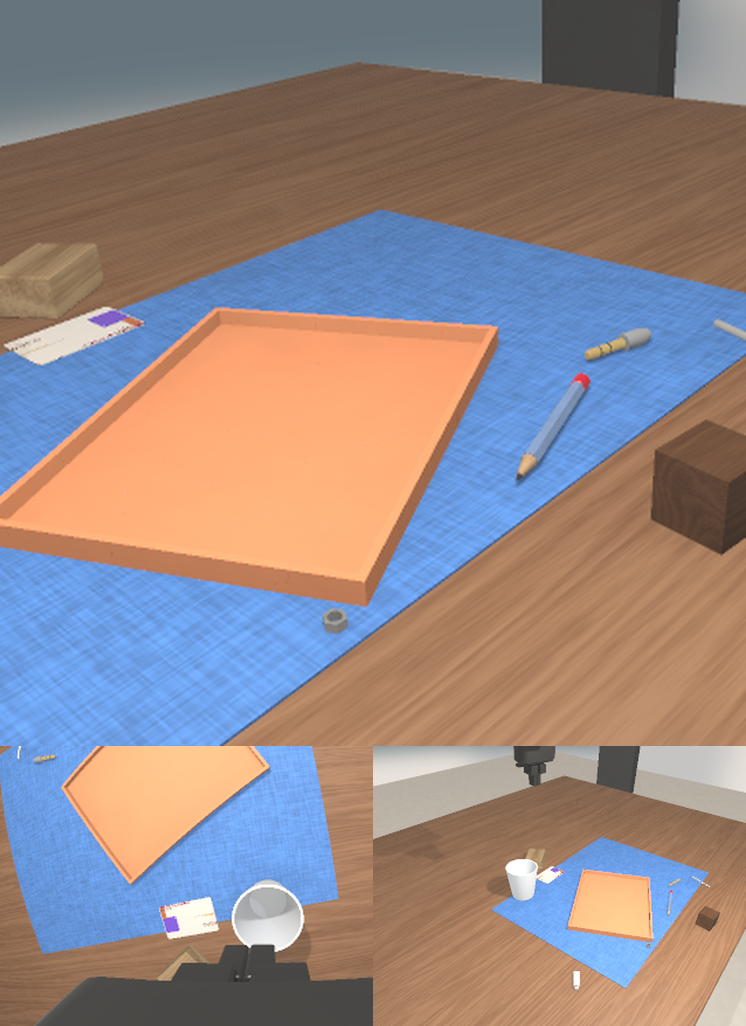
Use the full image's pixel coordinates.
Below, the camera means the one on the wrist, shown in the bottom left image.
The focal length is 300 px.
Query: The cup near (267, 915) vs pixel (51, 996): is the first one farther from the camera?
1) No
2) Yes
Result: 1) No
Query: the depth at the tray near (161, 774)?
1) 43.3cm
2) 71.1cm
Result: 1) 43.3cm
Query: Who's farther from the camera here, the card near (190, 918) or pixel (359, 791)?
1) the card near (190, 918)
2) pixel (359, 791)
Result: 1) the card near (190, 918)
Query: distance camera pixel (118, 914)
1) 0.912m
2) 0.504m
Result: 2) 0.504m
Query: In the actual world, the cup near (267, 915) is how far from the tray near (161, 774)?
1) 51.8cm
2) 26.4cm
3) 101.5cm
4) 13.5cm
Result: 2) 26.4cm
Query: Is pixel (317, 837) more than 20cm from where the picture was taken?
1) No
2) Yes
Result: 2) Yes
